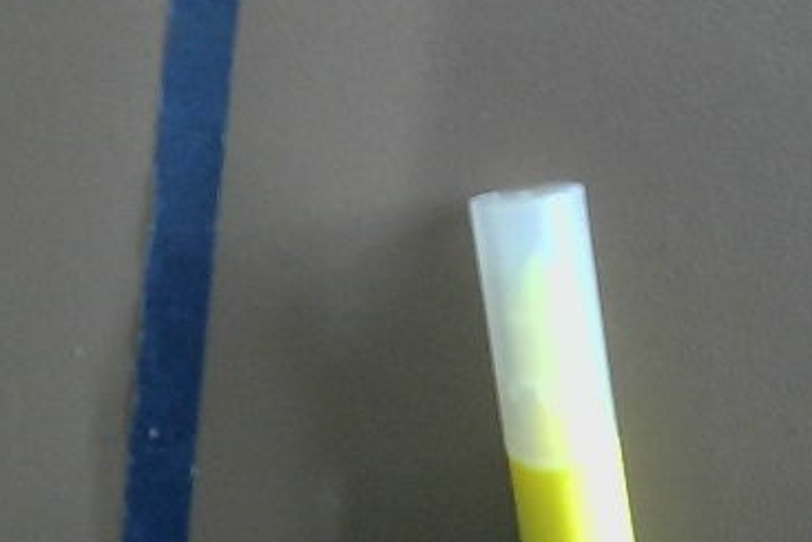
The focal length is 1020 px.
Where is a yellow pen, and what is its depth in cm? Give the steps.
Position in the image: (529, 233)
Edges: (505, 445), (617, 429)
Span in the image = sqrt((617 - 505)**2 + (445 - 429)**2) = 113 px
Physical span ~ 1.5 cm
Distance = focal length * physical span / span in the image = 1020 * 1.5 / 113 = 13.5 cm
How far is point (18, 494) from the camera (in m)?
0.151
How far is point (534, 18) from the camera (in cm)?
14.4
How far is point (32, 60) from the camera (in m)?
0.147
